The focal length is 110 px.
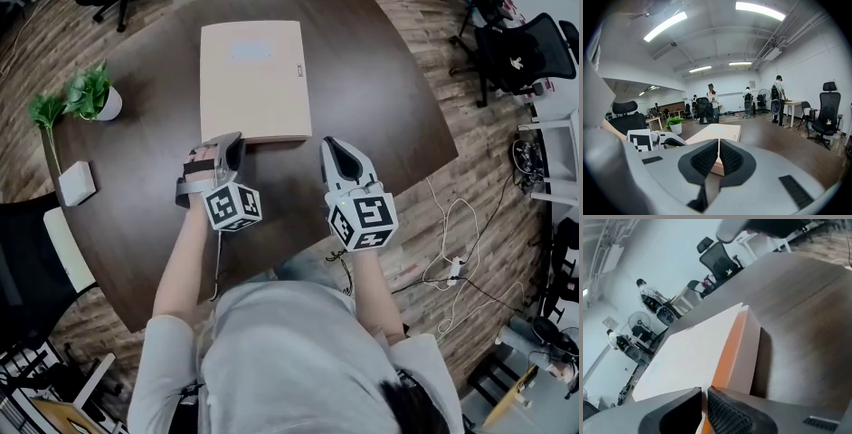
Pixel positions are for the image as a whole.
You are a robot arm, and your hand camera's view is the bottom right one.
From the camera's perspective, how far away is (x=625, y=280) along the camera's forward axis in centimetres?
272.6

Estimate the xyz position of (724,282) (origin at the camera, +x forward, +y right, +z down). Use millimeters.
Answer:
(1936, 142, -793)

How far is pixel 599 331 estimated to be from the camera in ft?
8.29

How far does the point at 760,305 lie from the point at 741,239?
2524mm

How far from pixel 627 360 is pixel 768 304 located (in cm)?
453.3

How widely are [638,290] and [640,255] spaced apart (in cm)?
111.5

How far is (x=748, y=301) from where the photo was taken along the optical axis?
35.4 centimetres

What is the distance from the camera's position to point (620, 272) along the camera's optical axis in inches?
100.73

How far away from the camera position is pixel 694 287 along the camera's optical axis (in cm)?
227.1

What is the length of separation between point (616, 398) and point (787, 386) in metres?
4.38

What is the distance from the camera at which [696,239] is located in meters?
2.31

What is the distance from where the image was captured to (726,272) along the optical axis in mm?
1959

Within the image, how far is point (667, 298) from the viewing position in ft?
10.63

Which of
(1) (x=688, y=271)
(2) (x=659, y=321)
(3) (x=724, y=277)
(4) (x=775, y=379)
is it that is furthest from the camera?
(2) (x=659, y=321)

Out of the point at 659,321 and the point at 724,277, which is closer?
the point at 724,277

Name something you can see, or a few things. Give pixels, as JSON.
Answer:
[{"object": "folder", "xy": [704, 350]}]

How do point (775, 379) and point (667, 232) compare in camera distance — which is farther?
point (667, 232)

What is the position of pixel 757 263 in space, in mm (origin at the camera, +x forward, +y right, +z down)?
(517, 209, -318)
